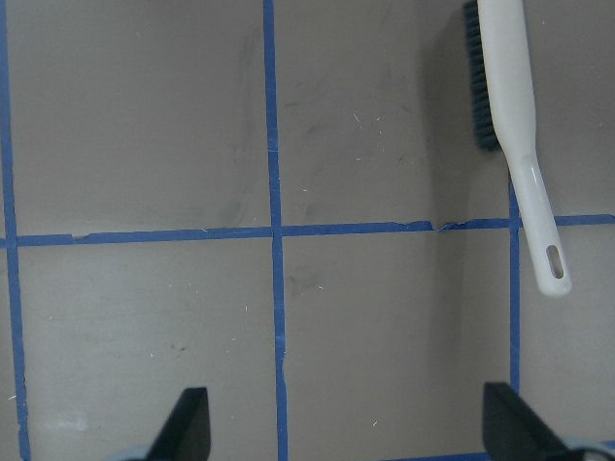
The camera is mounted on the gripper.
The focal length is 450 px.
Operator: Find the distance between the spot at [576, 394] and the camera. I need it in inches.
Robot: 18.2 inches.
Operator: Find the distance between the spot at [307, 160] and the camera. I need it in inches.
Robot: 16.9 inches.
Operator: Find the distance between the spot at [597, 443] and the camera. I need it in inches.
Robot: 18.4 inches.
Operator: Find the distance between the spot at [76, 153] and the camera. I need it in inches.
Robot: 16.3 inches.
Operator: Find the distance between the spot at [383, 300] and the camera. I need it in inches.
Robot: 17.4 inches.
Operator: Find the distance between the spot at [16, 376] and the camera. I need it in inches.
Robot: 16.5 inches.
